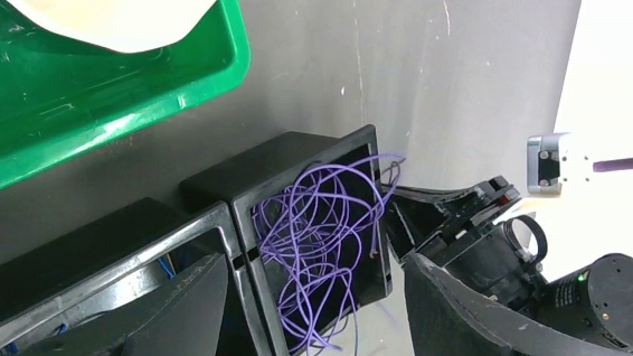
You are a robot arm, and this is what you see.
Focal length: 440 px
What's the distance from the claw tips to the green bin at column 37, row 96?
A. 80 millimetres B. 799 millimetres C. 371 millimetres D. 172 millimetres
D
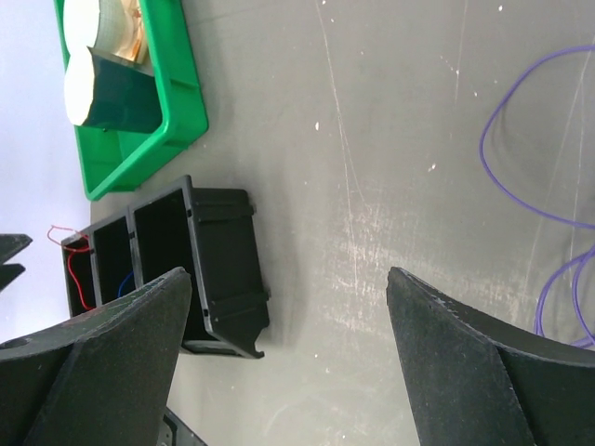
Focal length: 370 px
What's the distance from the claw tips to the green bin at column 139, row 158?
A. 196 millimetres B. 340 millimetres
B
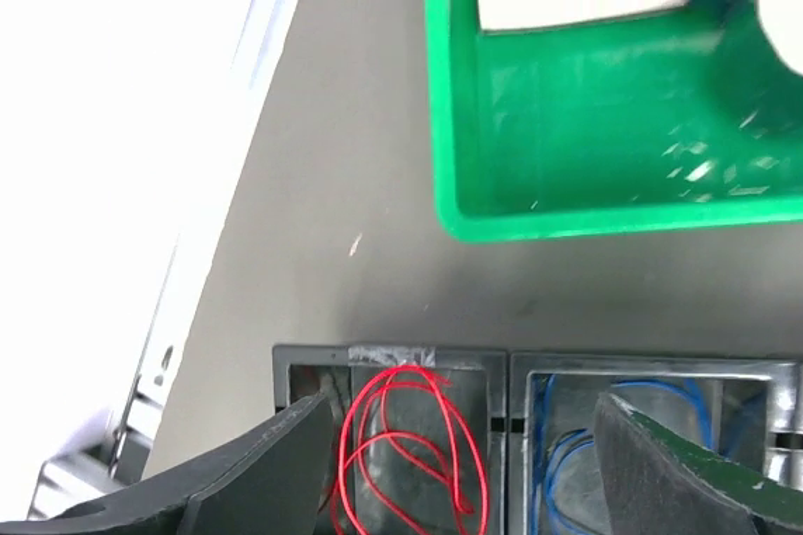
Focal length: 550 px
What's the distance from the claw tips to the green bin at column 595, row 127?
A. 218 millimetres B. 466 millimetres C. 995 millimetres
A
